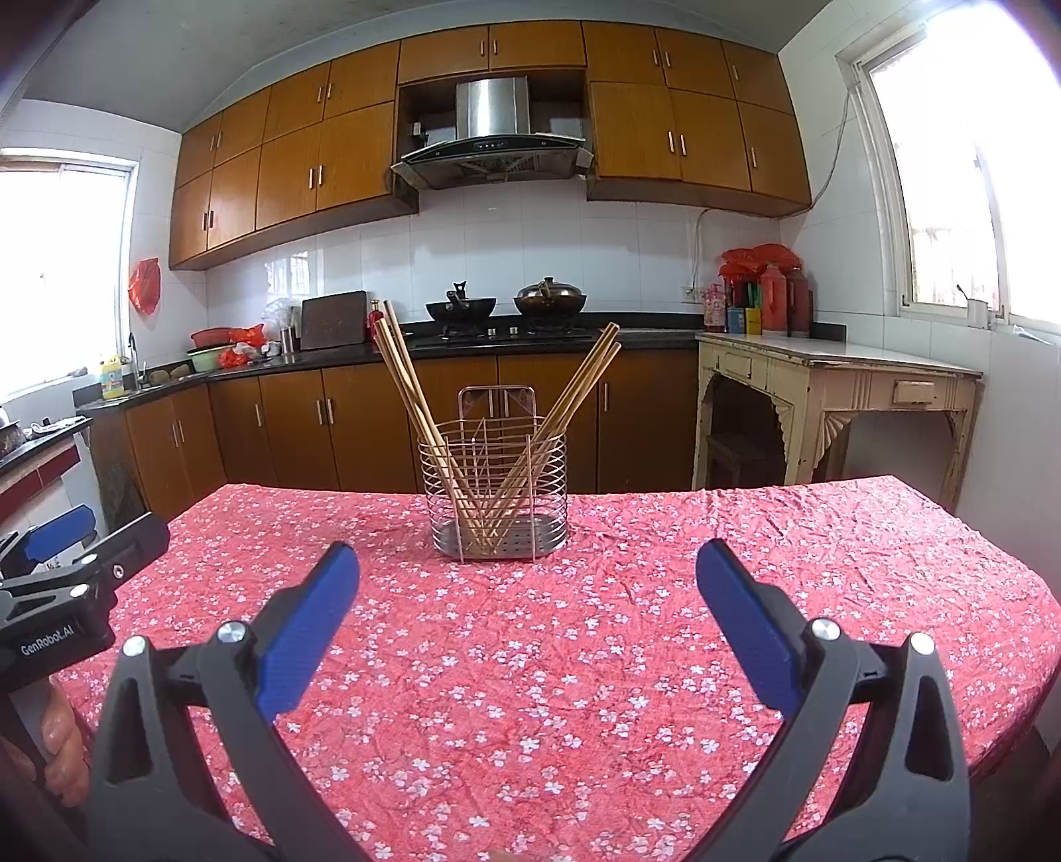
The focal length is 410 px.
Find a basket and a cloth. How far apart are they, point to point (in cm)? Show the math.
Basket: at (510, 510), depth ≈ 40.4 cm
Cloth: at (561, 707), depth ≈ 22.7 cm
Gap in the image plane ≈ 11.4 cm
Depth gap = 40.4 - 22.7 = 17.7 cm
Total distance = sqrt(gap in the image plane^2 + depth gap^2) = sqrt(11.4^2 + 17.7^2) = 21.1 cm
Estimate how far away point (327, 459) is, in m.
1.649
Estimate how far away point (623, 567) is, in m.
0.385
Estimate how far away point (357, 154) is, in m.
1.438
